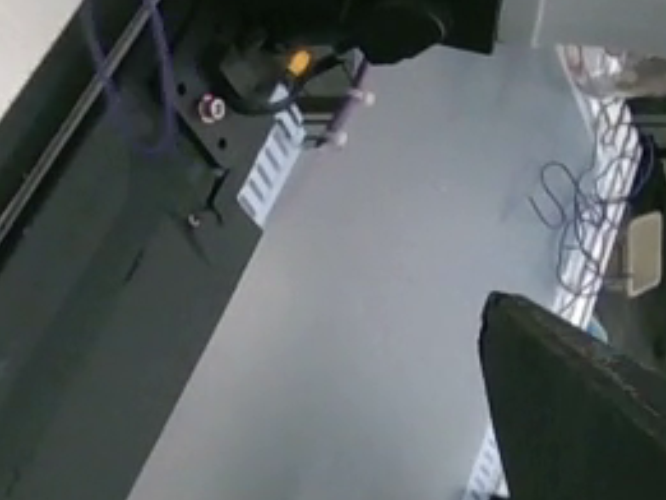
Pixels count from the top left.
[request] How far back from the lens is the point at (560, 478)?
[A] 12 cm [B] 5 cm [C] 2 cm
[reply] A
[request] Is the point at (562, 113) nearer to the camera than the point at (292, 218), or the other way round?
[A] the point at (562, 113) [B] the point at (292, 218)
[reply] B
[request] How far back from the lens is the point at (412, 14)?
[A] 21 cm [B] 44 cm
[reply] B
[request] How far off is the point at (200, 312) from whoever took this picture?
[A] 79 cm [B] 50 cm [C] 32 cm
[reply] B
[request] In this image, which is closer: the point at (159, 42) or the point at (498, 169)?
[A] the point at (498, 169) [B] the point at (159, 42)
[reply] B
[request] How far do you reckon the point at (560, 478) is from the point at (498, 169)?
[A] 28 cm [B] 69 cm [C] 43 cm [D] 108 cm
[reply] B
